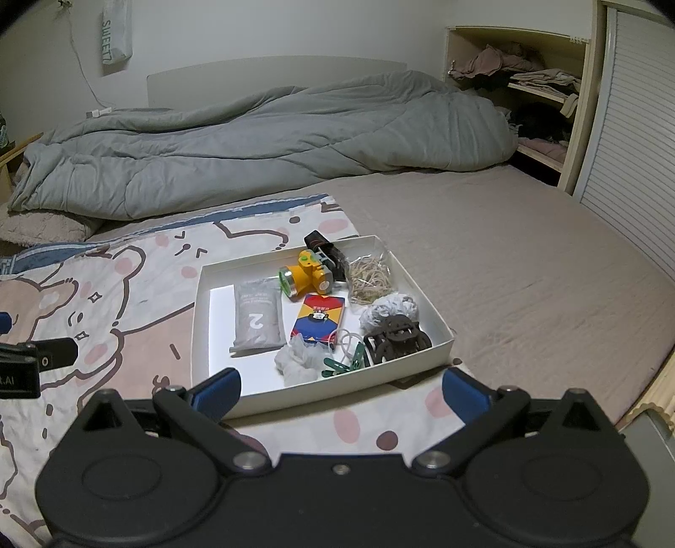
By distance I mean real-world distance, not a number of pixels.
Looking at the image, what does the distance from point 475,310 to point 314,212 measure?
1.347 feet

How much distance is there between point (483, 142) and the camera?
99.3 centimetres

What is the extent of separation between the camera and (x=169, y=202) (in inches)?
28.74

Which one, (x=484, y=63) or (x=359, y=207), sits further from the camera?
(x=484, y=63)

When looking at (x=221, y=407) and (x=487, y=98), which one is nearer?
(x=221, y=407)

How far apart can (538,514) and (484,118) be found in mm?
1297

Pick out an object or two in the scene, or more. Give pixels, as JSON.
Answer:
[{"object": "white tray", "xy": [422, 291]}]

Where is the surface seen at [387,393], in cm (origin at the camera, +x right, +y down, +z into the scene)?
(5.3, 12.3, 36.7)

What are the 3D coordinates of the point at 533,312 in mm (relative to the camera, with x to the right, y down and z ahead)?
(341, 37, 492)

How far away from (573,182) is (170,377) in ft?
4.271

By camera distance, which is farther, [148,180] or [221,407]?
[148,180]

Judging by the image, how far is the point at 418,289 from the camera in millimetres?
443

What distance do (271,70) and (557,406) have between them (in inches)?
55.56

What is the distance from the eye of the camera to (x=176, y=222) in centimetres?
69.8

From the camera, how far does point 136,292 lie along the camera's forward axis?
0.497 m

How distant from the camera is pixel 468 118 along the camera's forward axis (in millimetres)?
993

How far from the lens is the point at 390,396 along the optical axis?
1.188 feet

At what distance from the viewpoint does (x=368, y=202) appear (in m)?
0.802
